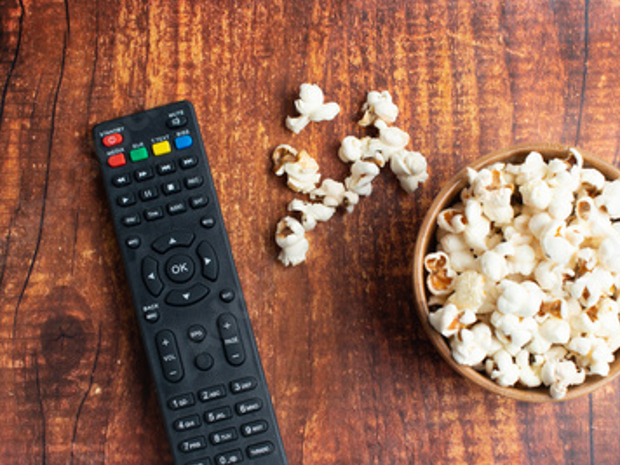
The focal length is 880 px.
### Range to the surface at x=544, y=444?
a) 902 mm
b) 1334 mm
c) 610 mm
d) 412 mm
d)

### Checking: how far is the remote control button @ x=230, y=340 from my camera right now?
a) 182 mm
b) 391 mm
b)

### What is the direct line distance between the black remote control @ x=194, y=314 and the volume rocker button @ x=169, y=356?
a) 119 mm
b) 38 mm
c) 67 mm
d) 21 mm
d)

